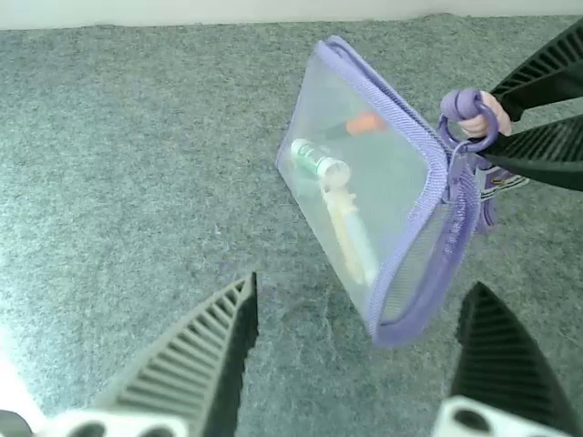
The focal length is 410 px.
**Is the spot at [325, 307] or is the spot at [20, 103] the farther one from the camera?**
spot at [20, 103]

**the depth at the spot at [76, 232]? (in mm)**
341

**what is distance of the spot at [57, 388] to the camera
(in mm)**
280

**How far away does the spot at [87, 63] sit from the point where this was shot? (in mm)**
443

**Estimate depth: the spot at [22, 279]. (in mm)**
316

**How far do you reckon the spot at [325, 307] is from the spot at [87, 63]? (in mm)**
360

**How far back from the lens is the spot at [266, 279]? (in mm)**
334

